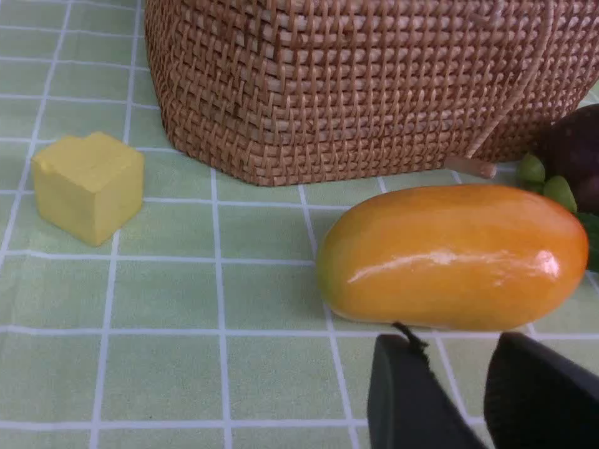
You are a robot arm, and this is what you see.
**Would the mango near x=452, y=255 make it through a 10 centimetres-wide passage? Answer yes or no.**
yes

**Please, the length of the mango near x=452, y=255? (Unit: cm) Round it. Write numbers in words.**
eleven centimetres

**please estimate depth for the mango near x=452, y=255
(Unit: cm) Round it. Write numbers in words.**
twenty-one centimetres

